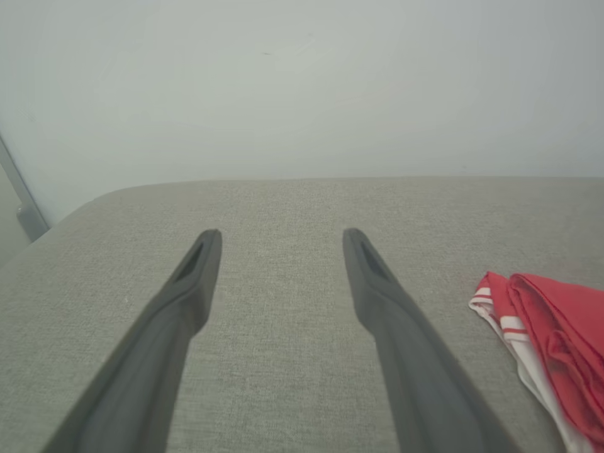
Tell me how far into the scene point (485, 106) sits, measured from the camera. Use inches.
Close to 22 inches.

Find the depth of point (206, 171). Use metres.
Roughly 0.67 metres from the viewpoint.

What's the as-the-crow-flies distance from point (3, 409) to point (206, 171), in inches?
It's about 21 inches.

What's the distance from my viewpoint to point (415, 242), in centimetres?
Around 31 centimetres.

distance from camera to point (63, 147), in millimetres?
Roughly 658 millimetres.

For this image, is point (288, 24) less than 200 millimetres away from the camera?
no

